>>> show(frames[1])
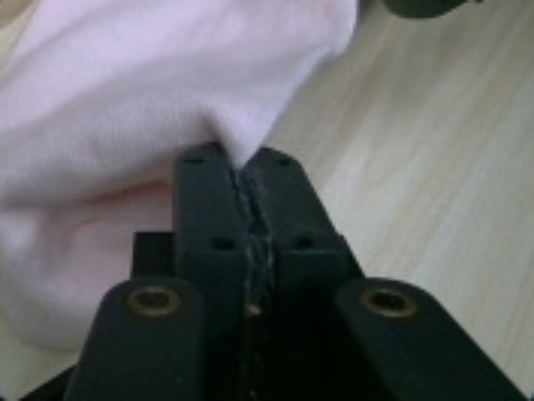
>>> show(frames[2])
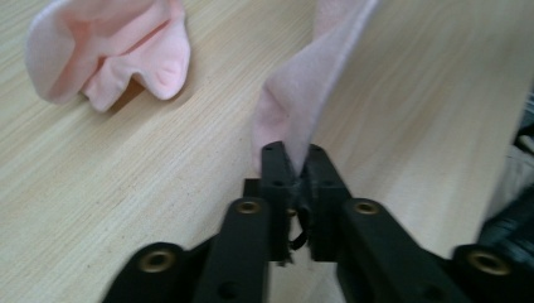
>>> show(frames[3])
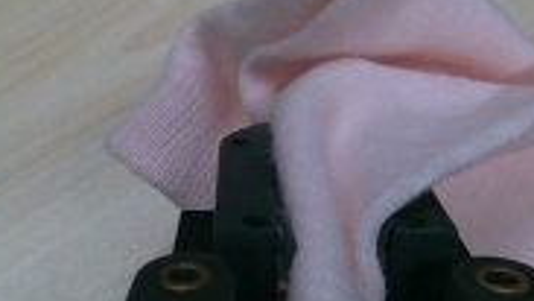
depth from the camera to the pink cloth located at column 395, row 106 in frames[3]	9.9 cm
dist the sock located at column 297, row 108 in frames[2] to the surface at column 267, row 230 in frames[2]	4.7 cm
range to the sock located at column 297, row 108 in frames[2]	9.5 cm
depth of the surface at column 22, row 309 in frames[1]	12.5 cm
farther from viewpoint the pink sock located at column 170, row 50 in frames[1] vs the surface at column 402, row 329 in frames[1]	The pink sock located at column 170, row 50 in frames[1]
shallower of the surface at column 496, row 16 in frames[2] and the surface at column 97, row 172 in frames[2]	The surface at column 97, row 172 in frames[2]
